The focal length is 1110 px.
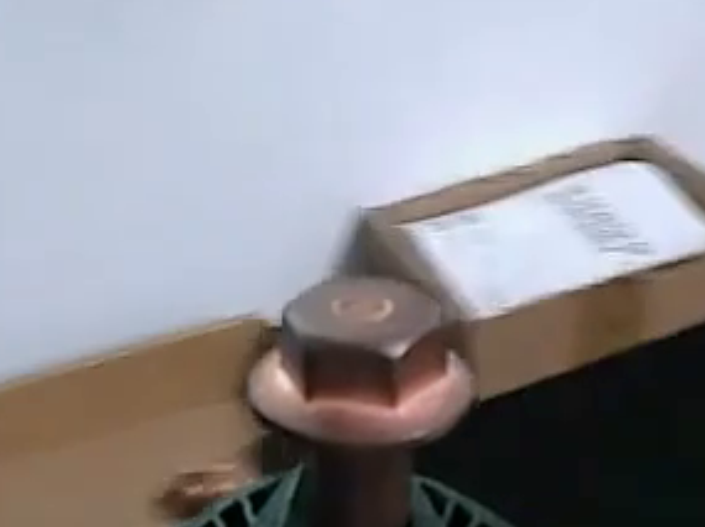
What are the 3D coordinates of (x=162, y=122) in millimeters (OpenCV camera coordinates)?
(-82, -61, 501)

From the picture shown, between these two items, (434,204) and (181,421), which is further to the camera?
(434,204)

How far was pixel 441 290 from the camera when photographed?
526 millimetres

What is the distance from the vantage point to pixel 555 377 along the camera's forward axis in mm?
536

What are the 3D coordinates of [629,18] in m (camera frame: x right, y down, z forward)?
(0.144, -0.127, 0.582)

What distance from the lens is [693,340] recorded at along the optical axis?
55.4 cm

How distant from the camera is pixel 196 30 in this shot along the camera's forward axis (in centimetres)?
48.6

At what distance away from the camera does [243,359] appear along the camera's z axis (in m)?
0.53

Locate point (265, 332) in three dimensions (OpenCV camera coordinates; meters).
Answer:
(-0.040, 0.032, 0.521)

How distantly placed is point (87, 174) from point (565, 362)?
236 millimetres

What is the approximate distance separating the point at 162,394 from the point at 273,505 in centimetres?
40.9

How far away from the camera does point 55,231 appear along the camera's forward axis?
504 millimetres

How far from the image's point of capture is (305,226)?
22.03 inches

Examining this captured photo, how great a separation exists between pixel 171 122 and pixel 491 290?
16.6cm

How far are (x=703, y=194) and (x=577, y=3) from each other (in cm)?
12.0

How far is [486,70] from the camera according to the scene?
22.03 inches

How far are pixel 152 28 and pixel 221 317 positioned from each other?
152mm

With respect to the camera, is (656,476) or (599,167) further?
(599,167)

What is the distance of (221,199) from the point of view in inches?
20.94
